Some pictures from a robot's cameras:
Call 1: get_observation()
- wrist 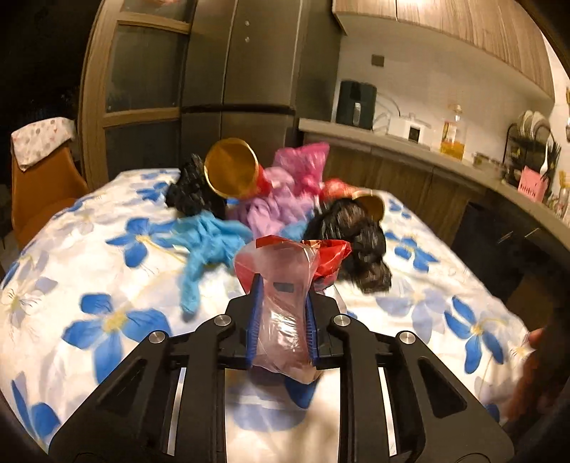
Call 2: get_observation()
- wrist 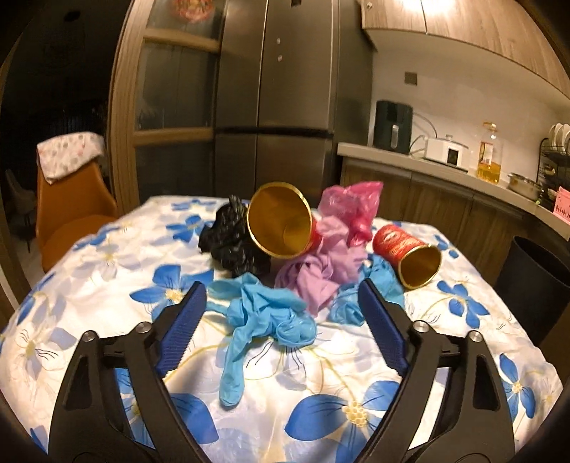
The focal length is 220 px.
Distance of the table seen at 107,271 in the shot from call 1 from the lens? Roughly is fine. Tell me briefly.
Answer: 15 cm or so.
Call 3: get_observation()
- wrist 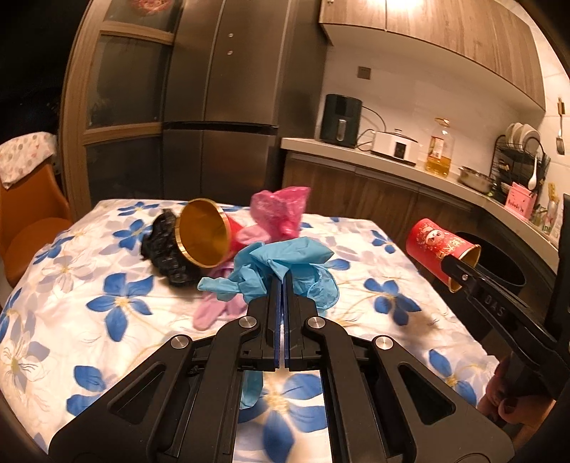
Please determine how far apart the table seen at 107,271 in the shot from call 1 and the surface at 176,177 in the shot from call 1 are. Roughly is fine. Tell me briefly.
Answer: approx 33 cm
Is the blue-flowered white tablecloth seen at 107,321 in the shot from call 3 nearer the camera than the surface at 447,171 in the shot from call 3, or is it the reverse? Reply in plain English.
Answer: Closer: the blue-flowered white tablecloth seen at 107,321 in the shot from call 3
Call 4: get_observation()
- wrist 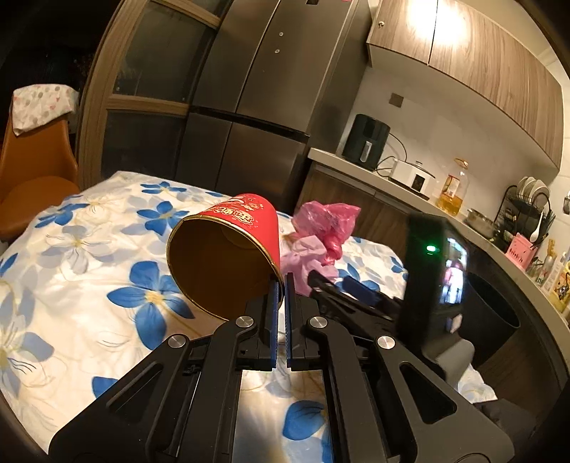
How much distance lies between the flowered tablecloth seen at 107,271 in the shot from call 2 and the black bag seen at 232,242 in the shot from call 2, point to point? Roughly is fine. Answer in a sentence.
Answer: I get 17 cm.
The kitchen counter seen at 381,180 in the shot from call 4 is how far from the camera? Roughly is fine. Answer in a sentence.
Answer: I'd estimate 83 cm.
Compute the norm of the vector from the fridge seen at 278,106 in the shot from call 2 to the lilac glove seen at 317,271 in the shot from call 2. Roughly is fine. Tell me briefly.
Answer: Close to 86 cm.
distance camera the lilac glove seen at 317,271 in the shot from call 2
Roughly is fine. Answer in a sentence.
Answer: It's roughly 22 cm from the lens.
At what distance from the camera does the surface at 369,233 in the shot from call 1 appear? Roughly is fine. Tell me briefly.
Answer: Maybe 21 cm.
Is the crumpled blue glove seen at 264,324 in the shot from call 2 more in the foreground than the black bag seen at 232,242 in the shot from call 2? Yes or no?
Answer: yes
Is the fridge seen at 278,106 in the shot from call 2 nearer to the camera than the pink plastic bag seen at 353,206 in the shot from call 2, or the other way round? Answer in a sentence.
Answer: It's the pink plastic bag.
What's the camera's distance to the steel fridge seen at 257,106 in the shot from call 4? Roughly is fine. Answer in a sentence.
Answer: Its depth is about 84 cm.
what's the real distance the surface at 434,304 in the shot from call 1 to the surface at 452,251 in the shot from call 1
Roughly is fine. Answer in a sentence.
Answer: The distance is about 28 cm.
